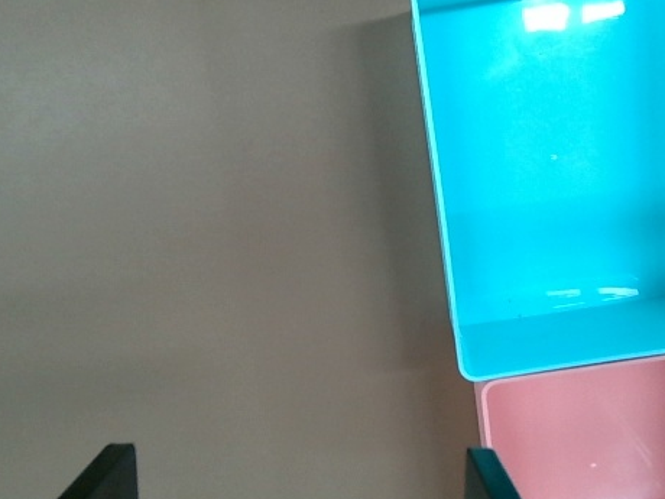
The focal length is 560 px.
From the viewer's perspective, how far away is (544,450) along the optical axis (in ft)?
1.875

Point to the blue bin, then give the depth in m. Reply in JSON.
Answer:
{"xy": [573, 152], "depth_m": 0.511}

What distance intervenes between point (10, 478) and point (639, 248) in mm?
693

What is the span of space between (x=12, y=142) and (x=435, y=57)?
40.1cm

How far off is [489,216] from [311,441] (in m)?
0.292

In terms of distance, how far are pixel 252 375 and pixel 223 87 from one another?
28.1cm

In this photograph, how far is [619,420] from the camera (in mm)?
561

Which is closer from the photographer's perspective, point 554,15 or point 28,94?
point 554,15

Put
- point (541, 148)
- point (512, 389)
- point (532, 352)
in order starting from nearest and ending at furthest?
point (532, 352) < point (541, 148) < point (512, 389)

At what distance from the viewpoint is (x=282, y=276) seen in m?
0.545

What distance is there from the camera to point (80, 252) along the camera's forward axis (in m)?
0.549

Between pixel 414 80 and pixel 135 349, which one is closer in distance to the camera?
pixel 414 80

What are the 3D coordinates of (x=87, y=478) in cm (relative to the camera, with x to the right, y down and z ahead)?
(-5.7, 5.3, 12.9)

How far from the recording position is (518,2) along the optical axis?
485 millimetres

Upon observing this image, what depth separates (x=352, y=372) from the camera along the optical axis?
1.843 feet

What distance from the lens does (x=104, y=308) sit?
559 mm

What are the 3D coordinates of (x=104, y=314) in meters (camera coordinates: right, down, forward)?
(-0.227, 0.065, 0.560)

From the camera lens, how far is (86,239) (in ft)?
1.790
